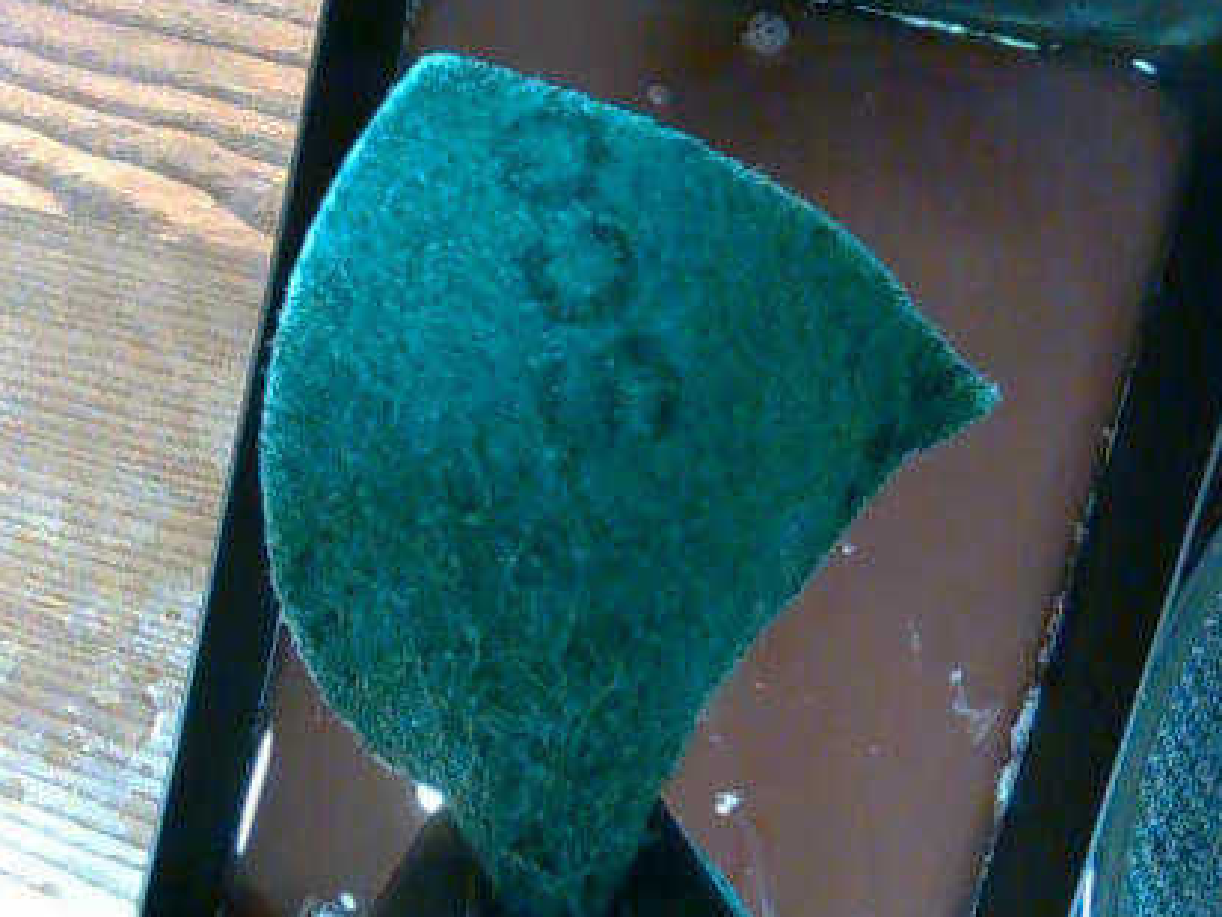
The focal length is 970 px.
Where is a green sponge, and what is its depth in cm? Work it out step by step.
Position in the image: (612, 381)
Edges: (290, 289), (754, 635)
Span in pixels = sqrt((754 - 290)^2 + (635 - 289)^2) = 579 px
True span: about 4.7 cm
Depth = focal length * true span / span in pixels = 970 * 4.7 / 579 = 7.9 cm
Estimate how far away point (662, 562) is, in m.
0.073
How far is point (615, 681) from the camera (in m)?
0.072
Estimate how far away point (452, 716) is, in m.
0.073
